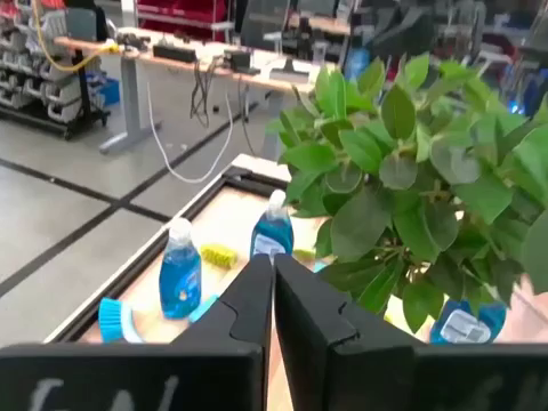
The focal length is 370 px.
the point at (267, 35)/the point at (546, 201) farther from lens = the point at (267, 35)
the point at (320, 59)/the point at (39, 311) farther from lens = the point at (320, 59)
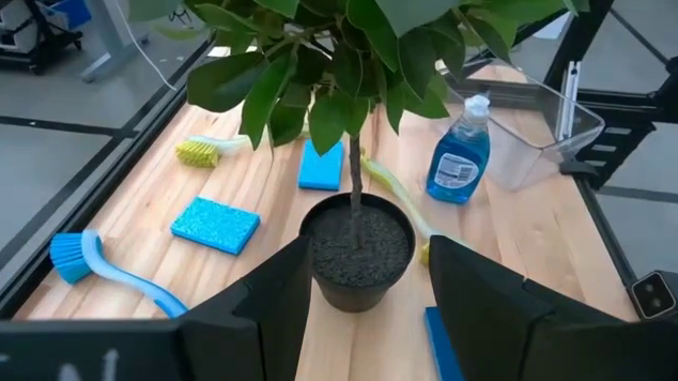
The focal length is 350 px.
the point at (497, 82)/the point at (107, 76) farther from lens = the point at (107, 76)
the point at (647, 25)/the point at (246, 29) farther from lens = the point at (647, 25)
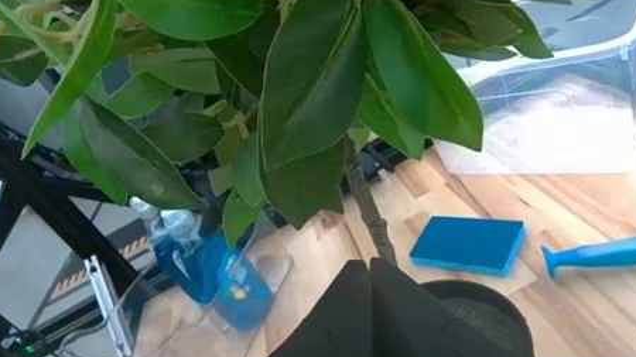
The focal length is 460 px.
the point at (294, 59)/the point at (427, 304) farther from lens = the point at (294, 59)
the point at (221, 0)/the point at (224, 356) farther from lens = the point at (224, 356)
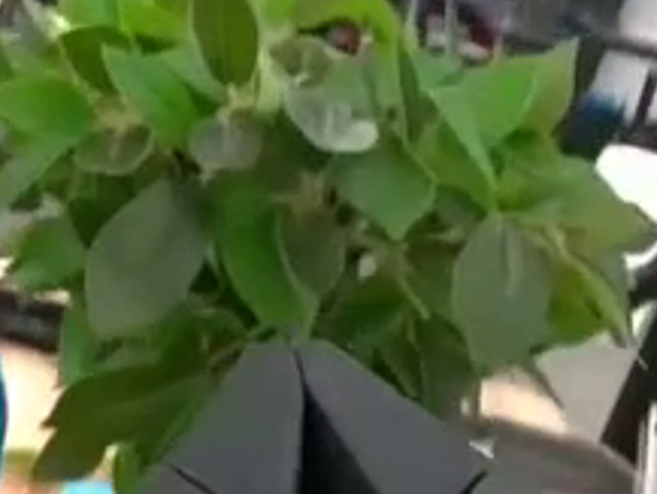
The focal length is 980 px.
the point at (386, 253)/the point at (622, 125) farther from lens = the point at (622, 125)
the point at (522, 440)/the point at (225, 453) farther from lens = the point at (522, 440)
